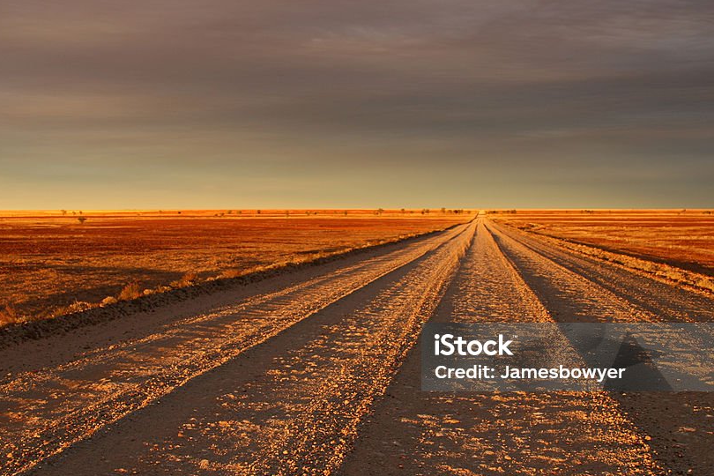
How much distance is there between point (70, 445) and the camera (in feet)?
15.8

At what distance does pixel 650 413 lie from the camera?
597cm

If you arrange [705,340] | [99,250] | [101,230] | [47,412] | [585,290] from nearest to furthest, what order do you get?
1. [47,412]
2. [705,340]
3. [585,290]
4. [99,250]
5. [101,230]

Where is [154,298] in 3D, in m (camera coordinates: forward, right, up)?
(13.85, -5.38, -1.61)

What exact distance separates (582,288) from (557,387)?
403 inches

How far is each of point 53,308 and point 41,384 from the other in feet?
25.1

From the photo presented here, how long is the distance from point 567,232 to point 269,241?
41048 mm

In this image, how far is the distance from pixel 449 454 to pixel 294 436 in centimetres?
150

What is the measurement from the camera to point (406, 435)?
5.30 metres

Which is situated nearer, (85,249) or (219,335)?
(219,335)

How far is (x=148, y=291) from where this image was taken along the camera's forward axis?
14.8 metres

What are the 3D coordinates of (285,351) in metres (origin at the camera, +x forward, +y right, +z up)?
(8.64, -1.19, -1.87)

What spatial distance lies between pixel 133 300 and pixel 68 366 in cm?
601

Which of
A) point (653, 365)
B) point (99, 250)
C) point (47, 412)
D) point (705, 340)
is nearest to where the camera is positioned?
point (47, 412)

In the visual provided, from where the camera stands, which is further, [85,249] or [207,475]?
[85,249]

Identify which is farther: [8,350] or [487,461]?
[8,350]

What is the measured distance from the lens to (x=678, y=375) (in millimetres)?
7472

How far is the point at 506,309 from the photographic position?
1252cm

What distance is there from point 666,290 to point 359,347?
12.0 m

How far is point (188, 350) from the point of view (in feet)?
28.3

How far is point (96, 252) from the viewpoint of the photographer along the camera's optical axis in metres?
34.9

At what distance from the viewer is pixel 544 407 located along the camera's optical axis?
6.21 m

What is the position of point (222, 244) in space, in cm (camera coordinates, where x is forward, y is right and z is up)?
(4469, -1144, -59)
